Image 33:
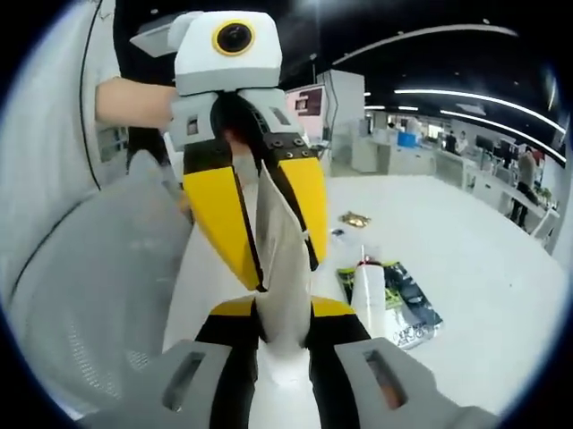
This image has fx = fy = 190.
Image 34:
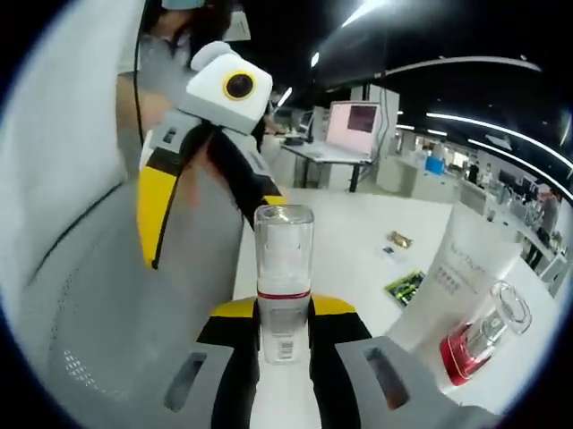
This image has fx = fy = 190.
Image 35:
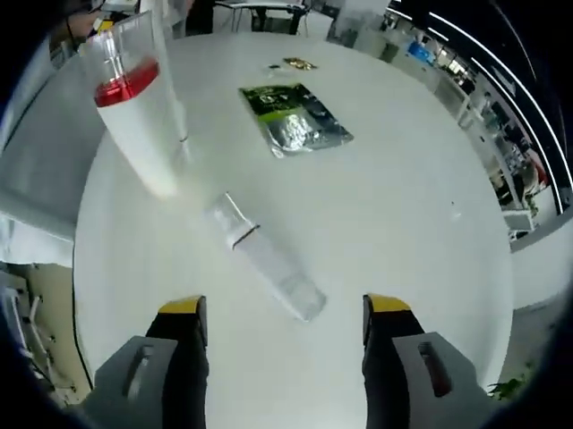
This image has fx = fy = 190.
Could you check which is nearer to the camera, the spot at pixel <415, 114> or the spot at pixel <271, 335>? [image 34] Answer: The nearer one is the spot at pixel <271, 335>.
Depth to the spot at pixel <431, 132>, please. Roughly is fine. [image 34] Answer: 3.83 m or so.
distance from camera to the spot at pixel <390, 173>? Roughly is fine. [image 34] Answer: The spot at pixel <390, 173> sits about 3.41 m away.
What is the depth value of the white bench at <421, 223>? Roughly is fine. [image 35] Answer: Its depth is about 0.22 m.
